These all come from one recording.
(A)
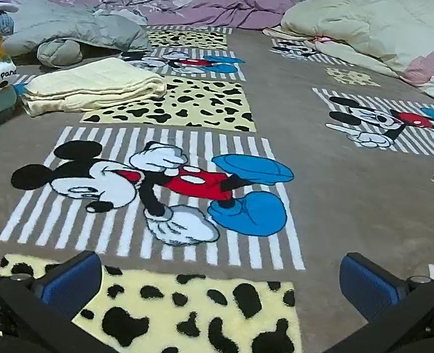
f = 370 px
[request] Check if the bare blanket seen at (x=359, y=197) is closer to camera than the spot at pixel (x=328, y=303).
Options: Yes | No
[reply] No
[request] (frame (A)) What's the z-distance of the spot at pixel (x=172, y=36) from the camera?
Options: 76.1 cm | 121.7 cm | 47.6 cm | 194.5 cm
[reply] 121.7 cm
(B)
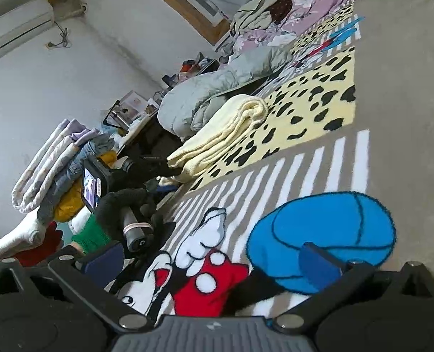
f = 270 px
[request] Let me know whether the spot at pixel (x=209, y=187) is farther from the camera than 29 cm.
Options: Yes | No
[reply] Yes
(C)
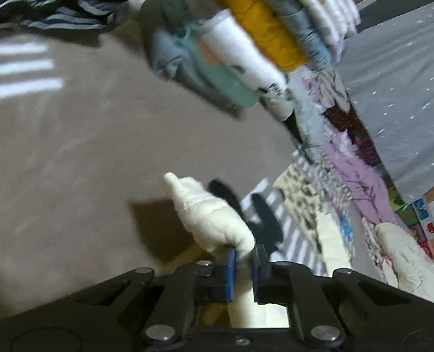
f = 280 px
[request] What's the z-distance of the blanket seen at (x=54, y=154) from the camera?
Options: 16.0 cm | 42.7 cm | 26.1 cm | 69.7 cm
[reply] 16.0 cm
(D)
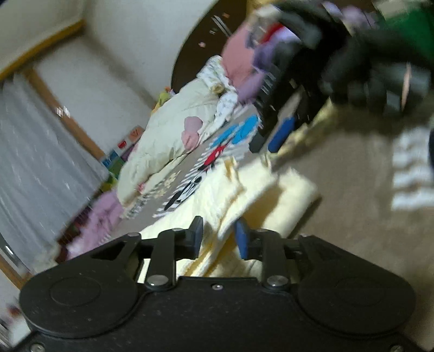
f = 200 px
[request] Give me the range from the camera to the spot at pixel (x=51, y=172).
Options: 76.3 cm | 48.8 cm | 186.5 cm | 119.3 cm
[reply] 119.3 cm
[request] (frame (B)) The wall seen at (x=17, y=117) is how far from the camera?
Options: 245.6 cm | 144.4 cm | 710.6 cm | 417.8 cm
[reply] 144.4 cm
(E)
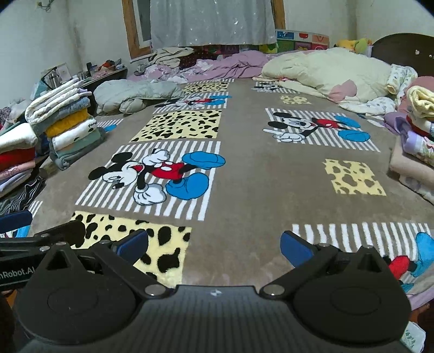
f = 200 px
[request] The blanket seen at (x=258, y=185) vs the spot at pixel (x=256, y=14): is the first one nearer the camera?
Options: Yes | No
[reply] Yes
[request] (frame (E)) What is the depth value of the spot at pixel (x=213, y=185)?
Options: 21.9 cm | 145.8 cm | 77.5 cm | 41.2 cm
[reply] 41.2 cm
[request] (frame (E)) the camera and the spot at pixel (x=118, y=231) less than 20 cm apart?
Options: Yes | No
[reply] No
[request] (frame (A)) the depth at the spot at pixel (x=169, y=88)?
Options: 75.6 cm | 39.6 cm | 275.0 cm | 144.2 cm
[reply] 75.6 cm
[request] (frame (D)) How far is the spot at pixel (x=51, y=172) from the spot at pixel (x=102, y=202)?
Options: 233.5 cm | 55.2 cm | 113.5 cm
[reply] 55.2 cm
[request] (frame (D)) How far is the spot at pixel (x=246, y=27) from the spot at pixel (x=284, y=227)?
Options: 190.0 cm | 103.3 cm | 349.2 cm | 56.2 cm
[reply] 103.3 cm
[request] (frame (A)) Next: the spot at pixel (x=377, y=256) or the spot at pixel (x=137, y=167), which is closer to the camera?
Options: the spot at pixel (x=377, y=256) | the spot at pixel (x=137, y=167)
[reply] the spot at pixel (x=377, y=256)
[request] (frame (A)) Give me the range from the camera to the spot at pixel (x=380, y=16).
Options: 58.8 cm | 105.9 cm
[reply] 105.9 cm
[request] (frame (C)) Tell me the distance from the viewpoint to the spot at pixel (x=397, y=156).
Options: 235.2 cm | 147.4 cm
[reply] 147.4 cm
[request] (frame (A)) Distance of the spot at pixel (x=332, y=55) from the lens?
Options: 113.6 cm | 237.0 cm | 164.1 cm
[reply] 113.6 cm
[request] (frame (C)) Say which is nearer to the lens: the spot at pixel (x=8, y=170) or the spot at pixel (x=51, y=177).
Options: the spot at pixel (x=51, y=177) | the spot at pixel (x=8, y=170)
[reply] the spot at pixel (x=8, y=170)
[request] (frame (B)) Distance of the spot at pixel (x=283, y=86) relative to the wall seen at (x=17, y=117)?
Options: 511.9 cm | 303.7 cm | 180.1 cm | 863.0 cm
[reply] 180.1 cm
